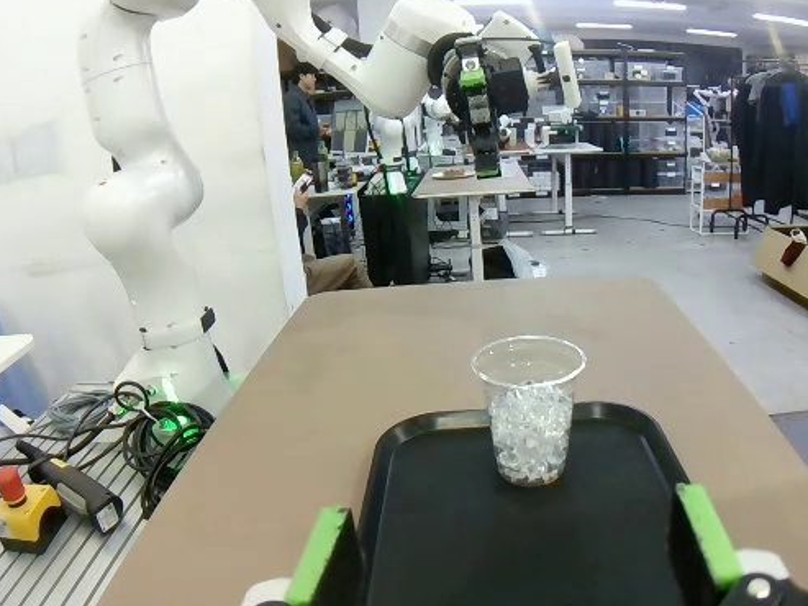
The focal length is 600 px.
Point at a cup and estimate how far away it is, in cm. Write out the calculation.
Location: (526, 370)
Edge pixels: (529, 336), (529, 485)
Size in the image = 485 - 336 = 149 px
Real size: about 12.1 cm
Depth = focal length * real size / size in the image = 600 * 12.1 / 149 = 48.7 cm
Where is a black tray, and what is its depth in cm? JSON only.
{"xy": [508, 590], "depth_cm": 36.8}
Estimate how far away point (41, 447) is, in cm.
75.0
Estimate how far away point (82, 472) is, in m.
0.663
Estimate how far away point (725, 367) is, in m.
0.625
